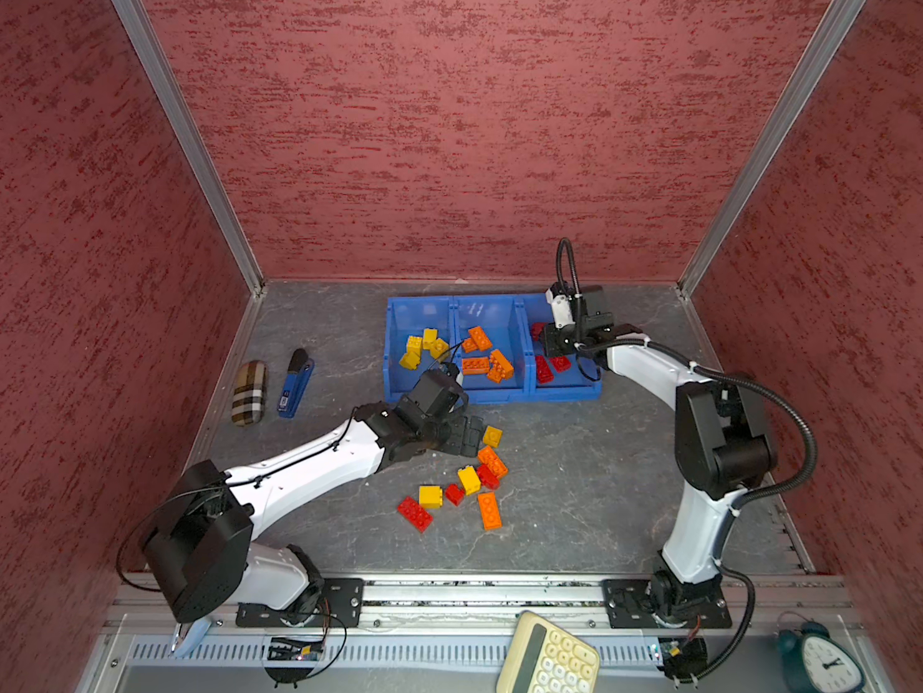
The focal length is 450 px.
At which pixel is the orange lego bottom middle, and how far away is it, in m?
(489, 506), 0.857 m
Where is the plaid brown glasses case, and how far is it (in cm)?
(251, 380), 100.1 cm
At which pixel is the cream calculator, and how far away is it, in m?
(544, 661), 0.692 m
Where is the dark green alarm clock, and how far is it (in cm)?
(817, 665), 67.5 cm
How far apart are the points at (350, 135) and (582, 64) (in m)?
0.475
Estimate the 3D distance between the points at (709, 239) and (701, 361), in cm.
30.6
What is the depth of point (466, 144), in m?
0.955
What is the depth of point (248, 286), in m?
1.255
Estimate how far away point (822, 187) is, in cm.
82.2
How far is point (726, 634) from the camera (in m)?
0.733
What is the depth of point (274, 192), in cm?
106.4
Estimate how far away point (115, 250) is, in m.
0.754
